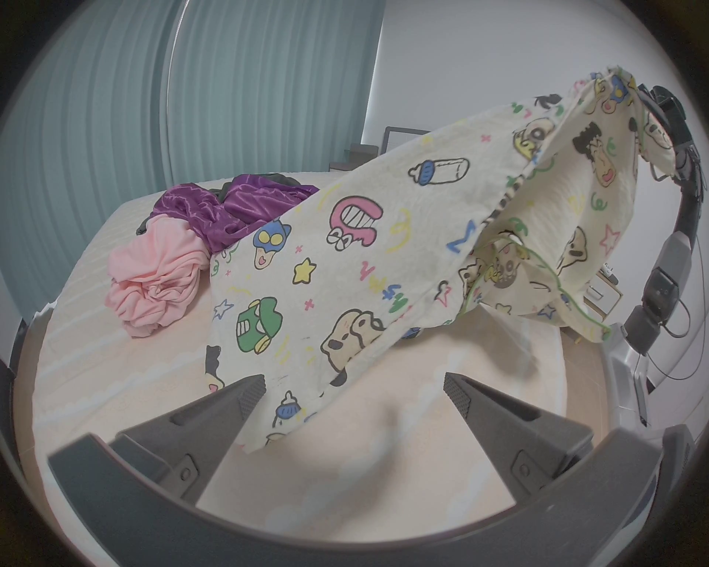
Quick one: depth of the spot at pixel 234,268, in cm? It's 17.2 cm away.
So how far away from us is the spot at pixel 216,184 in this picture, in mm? Somewhere near 695 mm.
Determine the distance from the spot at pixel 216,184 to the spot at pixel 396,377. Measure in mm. About 1006 mm apart.
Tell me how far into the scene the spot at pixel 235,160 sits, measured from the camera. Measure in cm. That's 102.7 cm.
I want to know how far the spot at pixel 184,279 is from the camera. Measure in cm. About 15.8 cm from the camera.
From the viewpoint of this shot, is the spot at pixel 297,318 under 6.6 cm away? Nope
